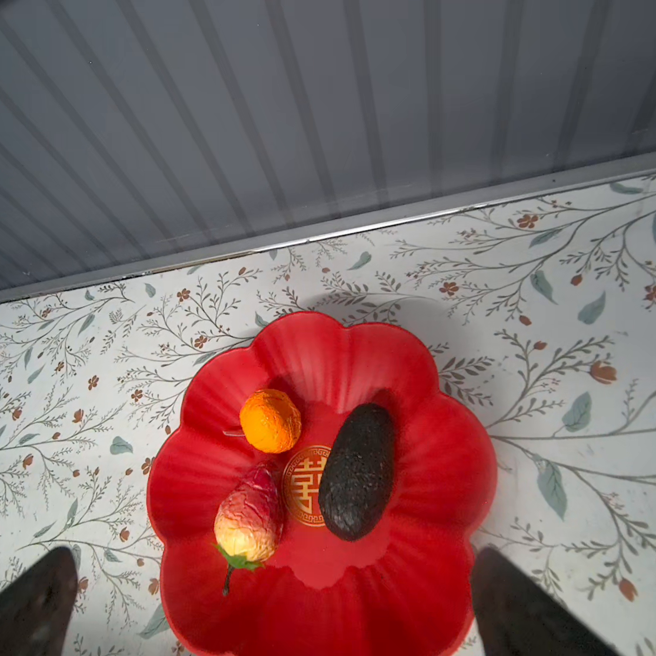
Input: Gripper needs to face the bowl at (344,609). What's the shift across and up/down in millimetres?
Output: right: 49 mm, down: 184 mm
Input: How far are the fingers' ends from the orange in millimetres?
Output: approx. 220 mm
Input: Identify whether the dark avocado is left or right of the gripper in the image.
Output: right
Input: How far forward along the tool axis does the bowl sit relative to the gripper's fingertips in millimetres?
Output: approx. 102 mm
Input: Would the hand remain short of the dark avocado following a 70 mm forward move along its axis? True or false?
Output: true
